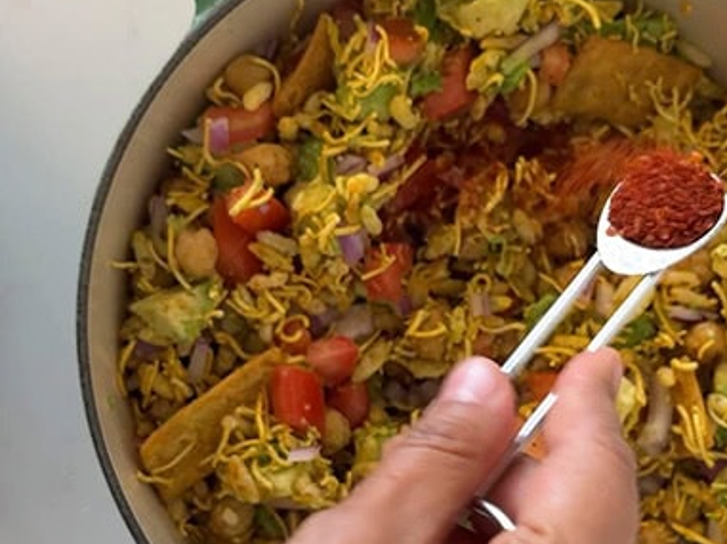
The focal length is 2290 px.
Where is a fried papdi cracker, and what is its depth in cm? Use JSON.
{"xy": [621, 81], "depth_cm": 70.6}
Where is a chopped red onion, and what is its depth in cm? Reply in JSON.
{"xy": [655, 418], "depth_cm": 69.6}
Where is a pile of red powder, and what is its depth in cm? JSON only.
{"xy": [666, 199], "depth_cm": 66.0}
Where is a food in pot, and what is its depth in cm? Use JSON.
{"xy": [468, 245], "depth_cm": 70.0}
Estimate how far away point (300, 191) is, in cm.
68.7
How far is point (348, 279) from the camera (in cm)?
69.0
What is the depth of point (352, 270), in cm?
68.9
